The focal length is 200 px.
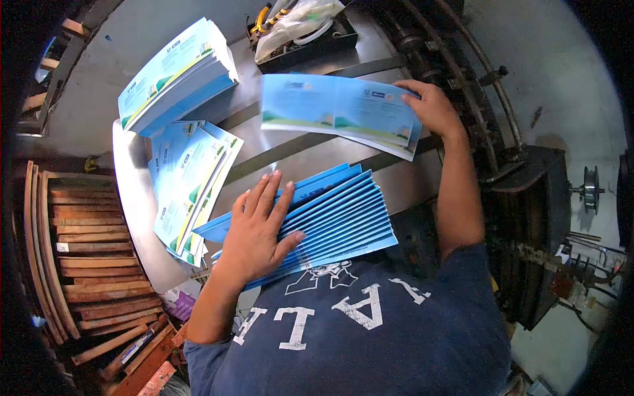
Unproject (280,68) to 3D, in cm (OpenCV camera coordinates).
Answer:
(-9.0, -28.4, 36.6)

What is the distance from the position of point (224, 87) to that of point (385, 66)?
0.375 m

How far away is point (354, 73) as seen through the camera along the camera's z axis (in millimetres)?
390

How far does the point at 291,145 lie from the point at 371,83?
0.659 ft

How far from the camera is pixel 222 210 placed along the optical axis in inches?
16.68

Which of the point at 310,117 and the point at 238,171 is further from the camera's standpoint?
the point at 238,171

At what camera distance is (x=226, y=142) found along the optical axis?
1.317 feet

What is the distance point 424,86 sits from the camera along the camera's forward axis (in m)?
0.263

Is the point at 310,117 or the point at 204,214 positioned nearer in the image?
the point at 310,117

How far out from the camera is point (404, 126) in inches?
13.97

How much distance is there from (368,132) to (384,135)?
3.4 centimetres

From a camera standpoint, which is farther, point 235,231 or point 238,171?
point 238,171

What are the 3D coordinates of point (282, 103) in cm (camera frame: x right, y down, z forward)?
(-8.0, -19.1, 36.9)

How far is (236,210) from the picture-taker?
29.8cm

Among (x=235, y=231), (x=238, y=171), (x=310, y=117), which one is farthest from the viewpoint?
(x=238, y=171)

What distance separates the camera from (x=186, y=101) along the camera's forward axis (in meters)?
0.367

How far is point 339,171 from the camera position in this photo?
30.5 cm

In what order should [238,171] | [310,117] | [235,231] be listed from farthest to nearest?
[238,171] → [310,117] → [235,231]

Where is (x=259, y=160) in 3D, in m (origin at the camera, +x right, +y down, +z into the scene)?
(-0.133, -0.083, 0.414)

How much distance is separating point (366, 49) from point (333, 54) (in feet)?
0.275

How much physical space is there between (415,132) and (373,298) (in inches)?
12.74

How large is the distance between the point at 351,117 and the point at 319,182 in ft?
0.513

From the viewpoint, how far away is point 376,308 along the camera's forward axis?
19.3 cm
